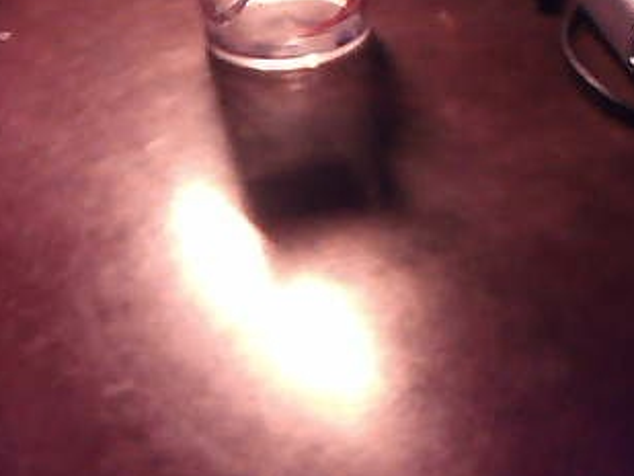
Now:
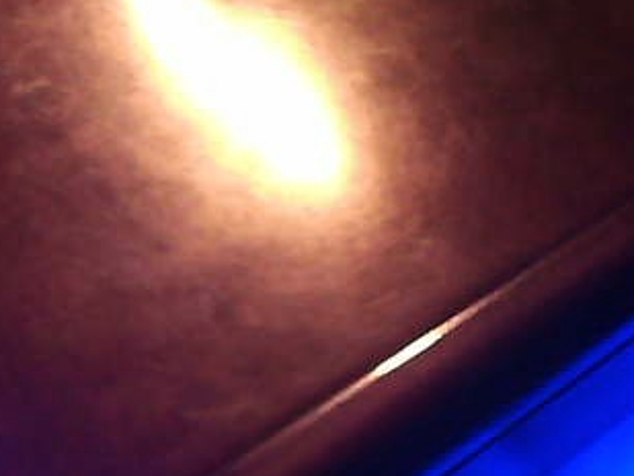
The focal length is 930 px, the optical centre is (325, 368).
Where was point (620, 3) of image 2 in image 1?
[623, 317]
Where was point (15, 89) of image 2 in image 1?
[105, 391]
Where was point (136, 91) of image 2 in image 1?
[208, 394]
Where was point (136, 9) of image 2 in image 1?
[208, 317]
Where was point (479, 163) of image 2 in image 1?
[503, 467]
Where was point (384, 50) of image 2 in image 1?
[419, 358]
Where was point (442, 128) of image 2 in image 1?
[470, 433]
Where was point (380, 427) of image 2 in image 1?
out of view
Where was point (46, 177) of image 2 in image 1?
[129, 474]
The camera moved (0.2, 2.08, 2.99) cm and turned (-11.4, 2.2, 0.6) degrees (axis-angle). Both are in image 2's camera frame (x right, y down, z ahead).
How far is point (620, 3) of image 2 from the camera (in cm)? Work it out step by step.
In image 1: (623, 317)
Lens distortion: small
Without the rotation = (623, 317) rotated by (11.4, -2.2, -0.6) degrees = (591, 125)
Shift in y = 125 - 3 = 122 px
Pixels from centre = 125 - 368 = -243 px
Depth = (focal length * move down - pixels from centre * move ahead) / shift = (930 * 2.08 - (-243) * 2.99) / 122 = (1934.4 - (-726.57)) / 122 = 2660.97 / 122 = 21.8 cm
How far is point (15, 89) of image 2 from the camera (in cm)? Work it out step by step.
In image 1: (105, 391)
Lens distortion: small
Without the rotation = (105, 391) rotated by (11.4, -2.2, -0.6) degrees = (63, 206)
Shift in y = 206 - 89 = 117 px
Pixels from centre = 206 - 368 = -162 px
Depth = (focal length * move down - pixels from centre * move ahead) / shift = (930 * 2.08 - (-162) * 2.99) / 117 = (1934.4 - (-484.38)) / 117 = 2418.78 / 117 = 20.7 cm
